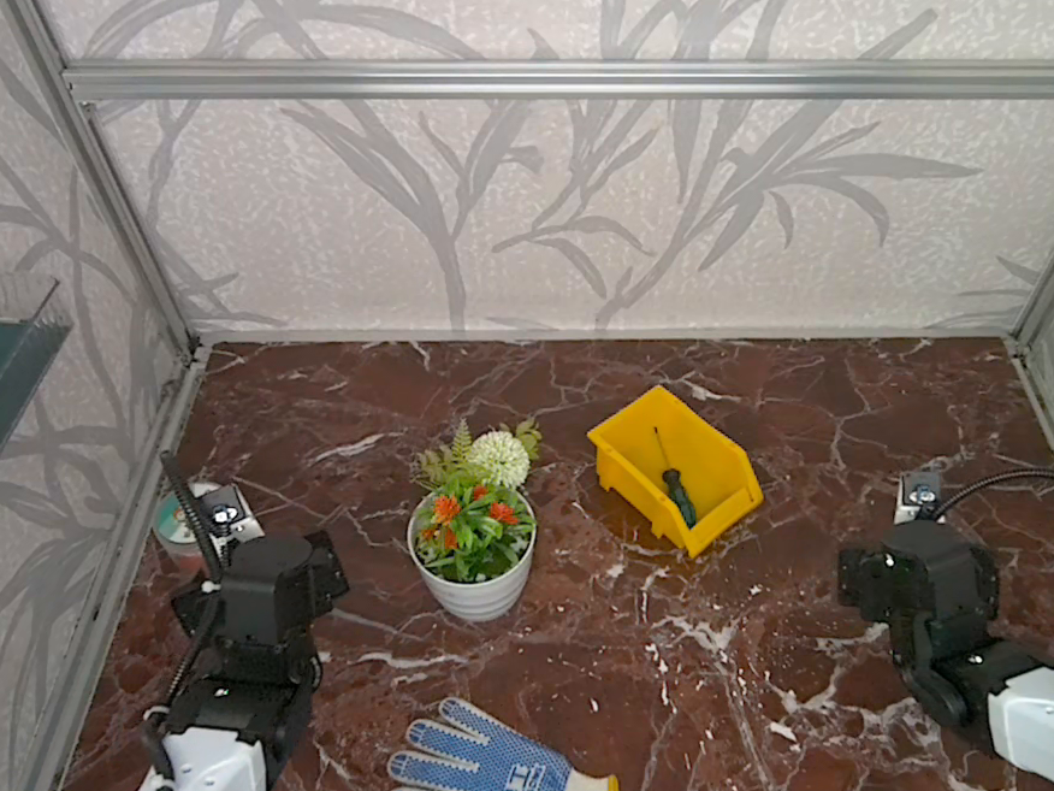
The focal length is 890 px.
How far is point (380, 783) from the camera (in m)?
0.856
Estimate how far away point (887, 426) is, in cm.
114.6
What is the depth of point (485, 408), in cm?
116.2
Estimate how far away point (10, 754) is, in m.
0.901
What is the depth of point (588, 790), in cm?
84.7
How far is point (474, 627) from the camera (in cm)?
96.0
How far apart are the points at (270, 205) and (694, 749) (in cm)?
81.0
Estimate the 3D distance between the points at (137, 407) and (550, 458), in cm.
55.7
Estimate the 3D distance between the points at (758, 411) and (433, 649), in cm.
51.6
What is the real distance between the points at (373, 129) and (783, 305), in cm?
59.9
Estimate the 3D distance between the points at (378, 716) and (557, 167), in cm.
65.7
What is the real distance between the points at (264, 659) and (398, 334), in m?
0.682
